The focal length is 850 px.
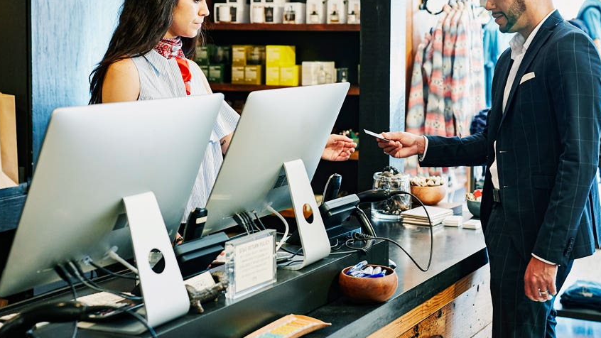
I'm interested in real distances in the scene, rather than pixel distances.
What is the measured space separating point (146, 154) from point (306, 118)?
1.83 ft

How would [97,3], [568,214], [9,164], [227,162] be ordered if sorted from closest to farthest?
[227,162], [568,214], [9,164], [97,3]

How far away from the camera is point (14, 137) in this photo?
9.36 ft

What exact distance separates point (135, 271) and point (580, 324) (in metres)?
3.61

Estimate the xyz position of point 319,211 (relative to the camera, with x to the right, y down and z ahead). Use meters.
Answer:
(0.05, 0.11, 2.11)

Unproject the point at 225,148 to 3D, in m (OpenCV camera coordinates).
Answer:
(-0.24, -0.07, 2.71)

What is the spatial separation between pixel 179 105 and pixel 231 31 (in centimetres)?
423

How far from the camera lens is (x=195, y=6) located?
245 centimetres

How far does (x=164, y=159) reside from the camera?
1.57m

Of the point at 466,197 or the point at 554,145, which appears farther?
the point at 466,197

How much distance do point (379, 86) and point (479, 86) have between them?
1729mm

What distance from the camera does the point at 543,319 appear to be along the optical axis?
2346 mm

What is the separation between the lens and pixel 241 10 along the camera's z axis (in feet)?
17.6

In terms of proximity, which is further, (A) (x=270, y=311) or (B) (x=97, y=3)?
(B) (x=97, y=3)

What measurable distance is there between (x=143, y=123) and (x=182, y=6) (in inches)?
40.1

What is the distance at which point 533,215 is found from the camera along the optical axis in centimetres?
231

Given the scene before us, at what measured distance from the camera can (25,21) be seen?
3.13 meters

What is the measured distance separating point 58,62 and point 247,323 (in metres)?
1.91

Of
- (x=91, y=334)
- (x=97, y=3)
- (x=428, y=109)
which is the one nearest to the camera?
(x=91, y=334)

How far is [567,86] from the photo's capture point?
2.21 meters

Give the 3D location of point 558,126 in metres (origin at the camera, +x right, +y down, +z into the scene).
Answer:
(0.70, -0.11, 2.28)

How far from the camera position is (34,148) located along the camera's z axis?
322 centimetres

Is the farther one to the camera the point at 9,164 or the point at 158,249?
the point at 9,164
